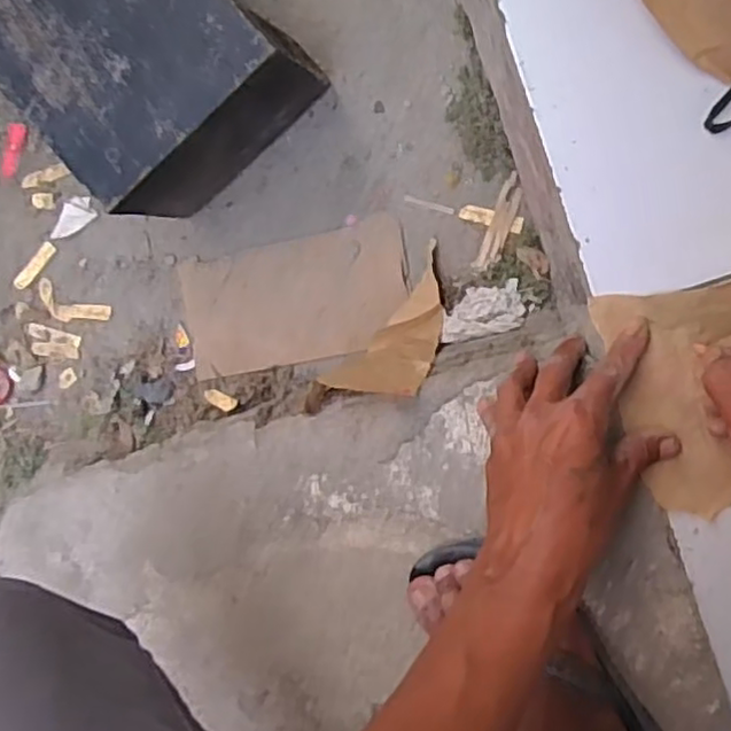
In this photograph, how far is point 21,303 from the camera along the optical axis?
835mm

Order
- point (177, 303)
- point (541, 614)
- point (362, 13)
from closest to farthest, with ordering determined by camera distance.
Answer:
point (541, 614) < point (362, 13) < point (177, 303)

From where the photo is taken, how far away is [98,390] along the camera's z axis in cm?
82.5

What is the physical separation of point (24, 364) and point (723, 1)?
2.409 feet

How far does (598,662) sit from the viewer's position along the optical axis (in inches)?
20.79

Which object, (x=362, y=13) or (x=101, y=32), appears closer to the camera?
(x=101, y=32)

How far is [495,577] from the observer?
1.408 feet

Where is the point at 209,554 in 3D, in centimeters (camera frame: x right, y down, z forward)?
(-13.2, 16.2, 70.8)

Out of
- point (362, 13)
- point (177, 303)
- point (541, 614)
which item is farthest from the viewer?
point (177, 303)

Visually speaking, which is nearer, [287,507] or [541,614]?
[541,614]

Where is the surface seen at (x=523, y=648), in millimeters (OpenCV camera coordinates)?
(82, 143, 398)

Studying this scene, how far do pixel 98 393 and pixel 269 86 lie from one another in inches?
14.84

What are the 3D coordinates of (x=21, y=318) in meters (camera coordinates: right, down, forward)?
(-0.352, -0.053, 0.837)

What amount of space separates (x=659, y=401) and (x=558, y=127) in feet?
0.646

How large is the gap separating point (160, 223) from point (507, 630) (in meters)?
0.545

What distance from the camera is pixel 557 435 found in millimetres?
448

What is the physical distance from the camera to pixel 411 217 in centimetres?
70.9

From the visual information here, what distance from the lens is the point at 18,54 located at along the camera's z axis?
633mm

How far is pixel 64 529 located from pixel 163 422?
0.130 metres

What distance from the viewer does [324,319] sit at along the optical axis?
2.419 ft

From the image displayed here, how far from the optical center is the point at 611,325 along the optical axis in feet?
1.635

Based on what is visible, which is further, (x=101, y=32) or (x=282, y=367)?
(x=282, y=367)

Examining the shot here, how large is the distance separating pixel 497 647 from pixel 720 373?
0.203 m
